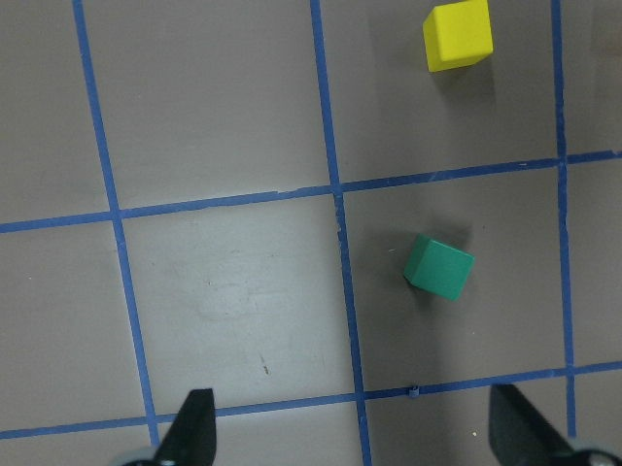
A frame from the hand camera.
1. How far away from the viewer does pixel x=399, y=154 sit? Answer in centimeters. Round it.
Roughly 48 cm from the viewpoint.
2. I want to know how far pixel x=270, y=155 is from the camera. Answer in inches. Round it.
Estimated at 19 in.
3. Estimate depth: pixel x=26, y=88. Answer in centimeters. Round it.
Close to 47 cm.
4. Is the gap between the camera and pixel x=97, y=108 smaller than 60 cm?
yes
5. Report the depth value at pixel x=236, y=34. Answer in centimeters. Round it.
Approximately 46 cm.
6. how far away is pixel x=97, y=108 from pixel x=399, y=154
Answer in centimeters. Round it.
About 32 cm.
